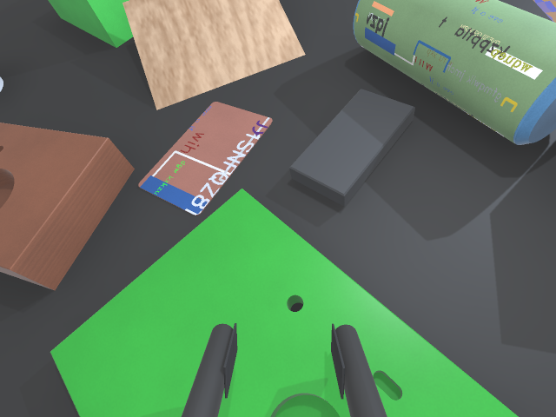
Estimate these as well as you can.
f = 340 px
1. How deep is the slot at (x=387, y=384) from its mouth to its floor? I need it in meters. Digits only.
0.005
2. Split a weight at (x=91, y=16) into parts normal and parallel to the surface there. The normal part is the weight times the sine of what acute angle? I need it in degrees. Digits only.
0
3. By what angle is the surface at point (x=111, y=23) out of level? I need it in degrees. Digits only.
90
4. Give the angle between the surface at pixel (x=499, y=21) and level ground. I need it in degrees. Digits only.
11
